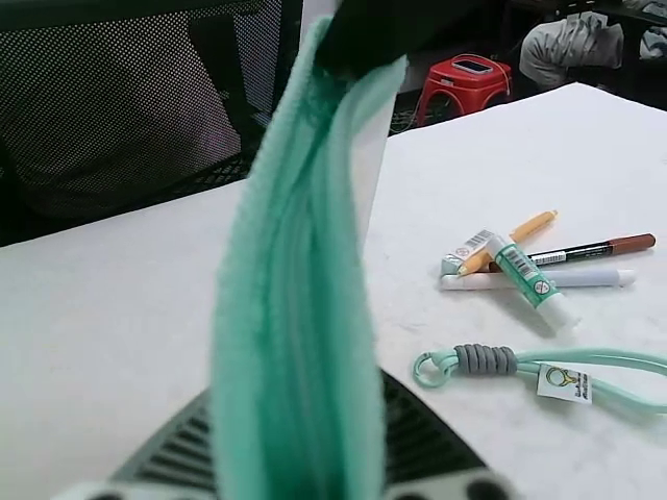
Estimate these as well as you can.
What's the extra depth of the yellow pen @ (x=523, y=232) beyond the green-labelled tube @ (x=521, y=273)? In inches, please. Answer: about 2.7 inches
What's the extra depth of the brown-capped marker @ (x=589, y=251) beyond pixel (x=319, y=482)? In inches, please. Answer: about 9.8 inches
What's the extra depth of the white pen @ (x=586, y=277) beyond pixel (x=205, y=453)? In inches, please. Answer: about 9.3 inches
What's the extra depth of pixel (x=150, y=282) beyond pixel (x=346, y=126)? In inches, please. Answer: about 9.7 inches
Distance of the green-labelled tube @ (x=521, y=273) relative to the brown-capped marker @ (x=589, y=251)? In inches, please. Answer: about 3.2 inches
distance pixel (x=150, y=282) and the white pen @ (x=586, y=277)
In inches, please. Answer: about 13.4 inches
